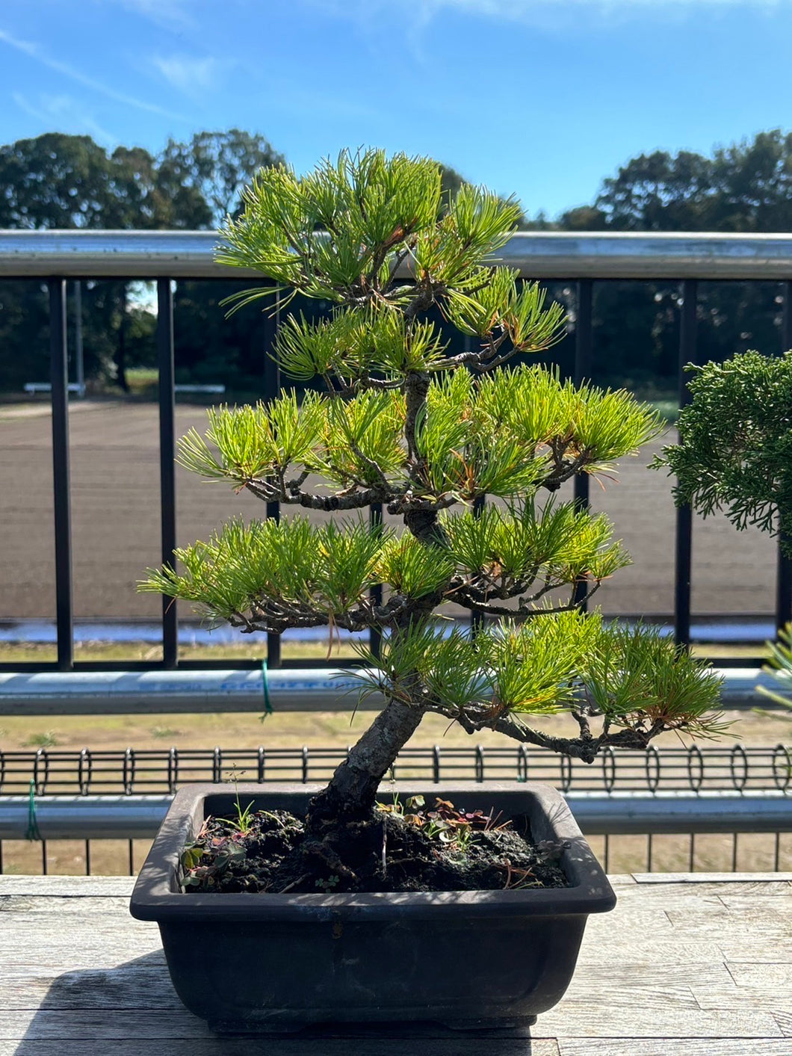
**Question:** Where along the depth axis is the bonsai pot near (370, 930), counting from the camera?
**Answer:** I'd estimate 0.885 m.

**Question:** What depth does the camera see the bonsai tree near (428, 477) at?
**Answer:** 0.911 m, roughly.

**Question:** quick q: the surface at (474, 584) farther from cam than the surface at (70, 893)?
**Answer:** Nope

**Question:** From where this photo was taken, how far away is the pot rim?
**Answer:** Maybe 0.870 m.

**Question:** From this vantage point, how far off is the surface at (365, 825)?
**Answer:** 0.981 m.

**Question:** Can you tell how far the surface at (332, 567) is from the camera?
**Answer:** Estimated at 0.886 m.

